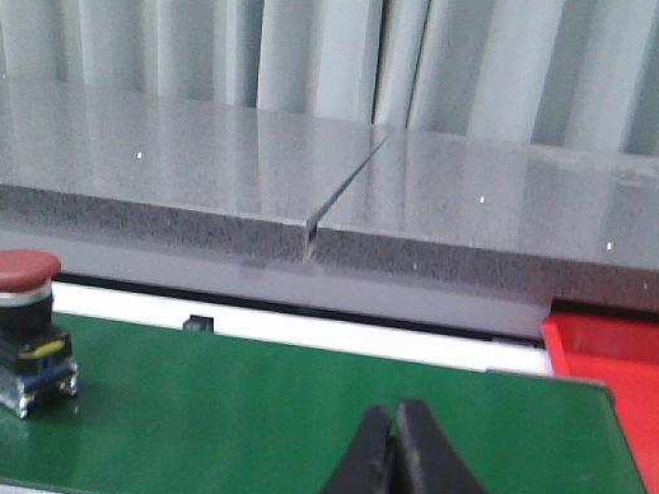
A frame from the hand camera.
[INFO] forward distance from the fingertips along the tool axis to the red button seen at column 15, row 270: 7 inches
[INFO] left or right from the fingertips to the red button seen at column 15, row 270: left
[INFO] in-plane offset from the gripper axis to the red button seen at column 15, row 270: 7 inches to the left; 1 inch down
